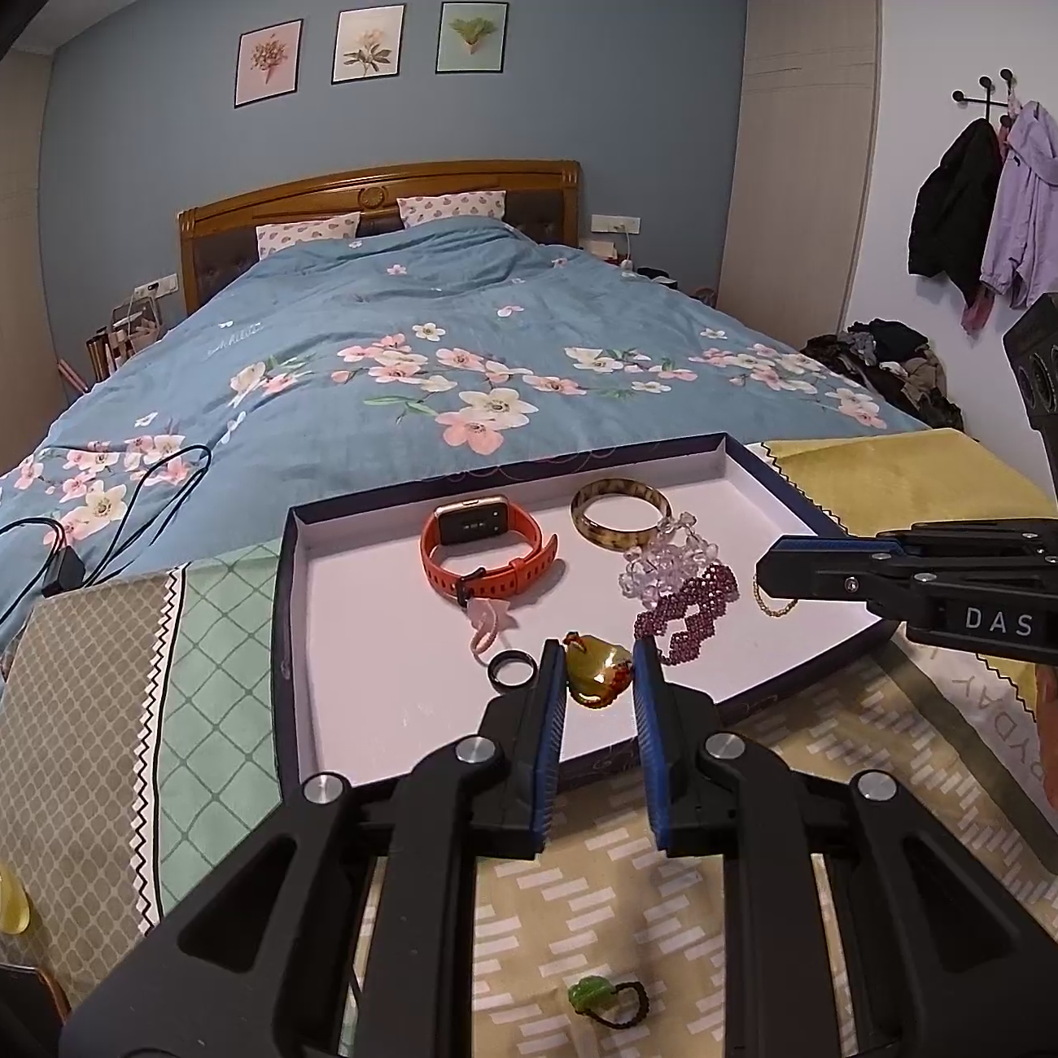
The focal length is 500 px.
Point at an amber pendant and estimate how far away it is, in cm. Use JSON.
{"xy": [597, 668], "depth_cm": 12.3}
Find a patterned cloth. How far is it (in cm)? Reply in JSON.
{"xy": [575, 912], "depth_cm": 13.5}
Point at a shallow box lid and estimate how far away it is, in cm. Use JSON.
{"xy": [299, 652], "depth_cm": 20.2}
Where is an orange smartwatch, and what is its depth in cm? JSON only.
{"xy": [483, 554], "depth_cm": 27.7}
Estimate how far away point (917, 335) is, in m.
1.419
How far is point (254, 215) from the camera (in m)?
1.408
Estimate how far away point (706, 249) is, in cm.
237.2
